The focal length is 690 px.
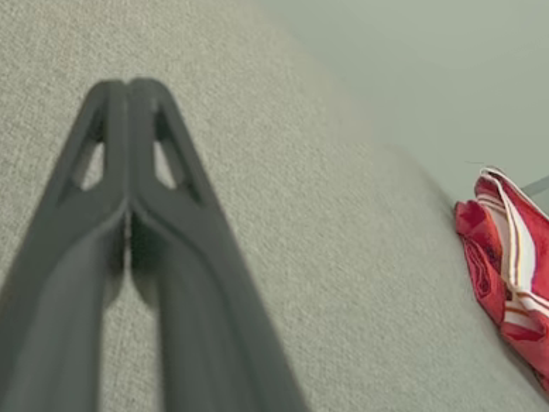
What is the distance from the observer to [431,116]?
0.905 meters

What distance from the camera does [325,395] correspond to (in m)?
0.298

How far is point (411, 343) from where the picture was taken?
0.382m

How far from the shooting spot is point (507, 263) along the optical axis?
542 mm

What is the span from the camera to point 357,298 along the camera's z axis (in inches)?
13.93

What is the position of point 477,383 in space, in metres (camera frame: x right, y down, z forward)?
(0.109, 0.093, 0.438)

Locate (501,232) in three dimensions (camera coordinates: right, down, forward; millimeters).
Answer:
(164, 13, 565)

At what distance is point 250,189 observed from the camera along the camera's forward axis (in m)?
0.313

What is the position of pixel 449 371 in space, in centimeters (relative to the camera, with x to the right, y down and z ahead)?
(8.8, 8.2, 41.0)

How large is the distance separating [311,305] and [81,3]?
6.31 inches

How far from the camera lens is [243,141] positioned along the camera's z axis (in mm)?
329

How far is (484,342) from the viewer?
48.0 cm

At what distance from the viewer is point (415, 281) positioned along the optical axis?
0.426 metres
